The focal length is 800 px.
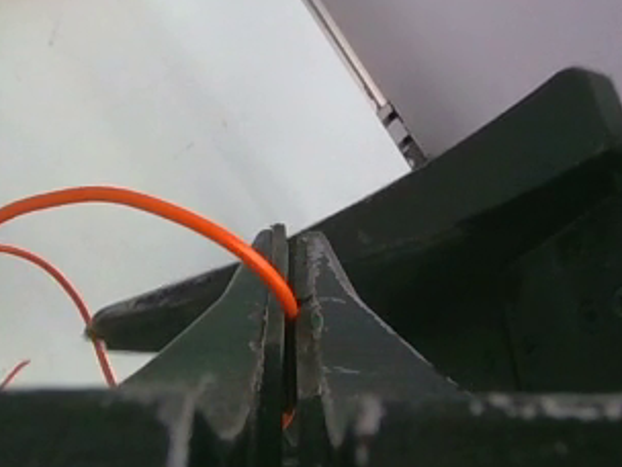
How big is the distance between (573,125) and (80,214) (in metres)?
0.468

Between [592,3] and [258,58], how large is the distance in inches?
11.76

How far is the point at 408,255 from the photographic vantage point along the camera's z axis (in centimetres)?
17.2

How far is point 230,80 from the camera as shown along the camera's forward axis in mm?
682

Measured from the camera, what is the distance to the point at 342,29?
851 millimetres

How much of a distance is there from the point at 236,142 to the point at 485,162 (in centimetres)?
52.1

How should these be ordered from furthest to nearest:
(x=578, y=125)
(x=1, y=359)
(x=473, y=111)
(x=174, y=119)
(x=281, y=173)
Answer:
(x=473, y=111) > (x=281, y=173) > (x=174, y=119) > (x=1, y=359) > (x=578, y=125)

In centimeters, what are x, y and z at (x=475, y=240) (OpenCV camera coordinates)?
(3.5, 0.1, 17.1)

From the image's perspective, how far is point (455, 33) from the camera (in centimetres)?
78.0

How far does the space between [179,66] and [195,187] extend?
0.339 ft

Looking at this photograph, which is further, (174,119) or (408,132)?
(408,132)

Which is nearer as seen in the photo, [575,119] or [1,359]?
[575,119]

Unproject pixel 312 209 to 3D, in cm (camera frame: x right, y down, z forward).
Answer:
(0.1, -2.2, 71.1)

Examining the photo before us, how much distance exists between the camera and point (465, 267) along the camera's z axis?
0.180 m

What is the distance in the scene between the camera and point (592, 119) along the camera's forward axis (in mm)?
152

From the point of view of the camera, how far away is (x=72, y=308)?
553 millimetres

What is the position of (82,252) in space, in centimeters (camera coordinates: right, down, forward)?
(-16.0, 1.3, 56.5)

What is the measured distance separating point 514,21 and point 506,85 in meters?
0.069

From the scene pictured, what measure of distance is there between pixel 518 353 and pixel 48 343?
42.6cm

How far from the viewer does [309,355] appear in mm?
88

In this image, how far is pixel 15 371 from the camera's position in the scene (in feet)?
1.707

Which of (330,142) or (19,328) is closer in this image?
(19,328)

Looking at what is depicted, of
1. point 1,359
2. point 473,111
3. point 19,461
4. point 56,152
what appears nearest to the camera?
point 19,461
